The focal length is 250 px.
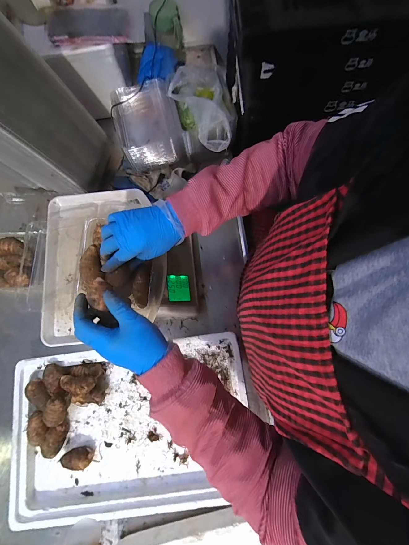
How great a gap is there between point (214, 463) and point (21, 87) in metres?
0.651

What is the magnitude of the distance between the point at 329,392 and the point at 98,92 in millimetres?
805

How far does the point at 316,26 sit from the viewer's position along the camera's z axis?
0.383 m

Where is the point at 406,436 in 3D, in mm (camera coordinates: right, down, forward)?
(128, 104, 156)

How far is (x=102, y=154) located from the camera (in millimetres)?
635

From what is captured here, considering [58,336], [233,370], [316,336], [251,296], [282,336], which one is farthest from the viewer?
[233,370]

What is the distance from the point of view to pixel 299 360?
0.716 ft

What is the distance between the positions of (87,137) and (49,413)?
1.942 feet

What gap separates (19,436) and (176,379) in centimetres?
43.7

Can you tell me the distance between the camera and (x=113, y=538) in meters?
0.483

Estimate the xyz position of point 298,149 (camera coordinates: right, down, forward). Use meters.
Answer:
(0.130, -0.169, 0.340)

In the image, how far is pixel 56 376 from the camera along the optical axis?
49.7cm

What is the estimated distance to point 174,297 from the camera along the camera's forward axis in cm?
52.3

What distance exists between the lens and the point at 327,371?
0.636 feet

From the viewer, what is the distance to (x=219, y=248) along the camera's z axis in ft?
1.990

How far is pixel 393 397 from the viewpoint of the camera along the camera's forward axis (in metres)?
0.167

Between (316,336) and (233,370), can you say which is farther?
(233,370)

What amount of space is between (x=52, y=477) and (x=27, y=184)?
0.658 metres

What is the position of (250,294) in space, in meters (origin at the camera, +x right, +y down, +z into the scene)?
(0.058, 0.028, 0.308)

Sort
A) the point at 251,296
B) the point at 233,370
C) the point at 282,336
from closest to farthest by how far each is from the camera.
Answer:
the point at 282,336 → the point at 251,296 → the point at 233,370

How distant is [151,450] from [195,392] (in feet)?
1.068

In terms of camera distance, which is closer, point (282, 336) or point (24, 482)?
point (282, 336)

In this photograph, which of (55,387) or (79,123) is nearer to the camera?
(55,387)
